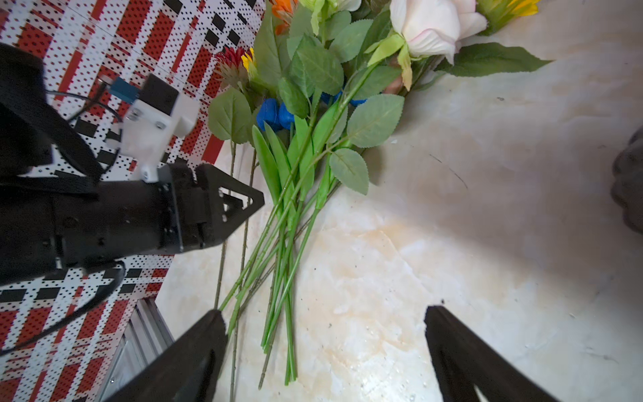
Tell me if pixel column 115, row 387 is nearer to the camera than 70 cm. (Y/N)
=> Y
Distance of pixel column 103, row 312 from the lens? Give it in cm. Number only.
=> 42.2
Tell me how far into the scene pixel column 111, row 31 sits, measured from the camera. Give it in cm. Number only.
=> 32.3
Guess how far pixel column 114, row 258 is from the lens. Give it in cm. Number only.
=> 16.3
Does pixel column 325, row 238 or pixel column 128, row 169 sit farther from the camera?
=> pixel column 128, row 169
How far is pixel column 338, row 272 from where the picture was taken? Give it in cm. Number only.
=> 25.3
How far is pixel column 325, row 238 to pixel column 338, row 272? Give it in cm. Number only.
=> 4.0
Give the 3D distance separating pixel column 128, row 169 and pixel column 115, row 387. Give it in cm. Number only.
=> 38.9
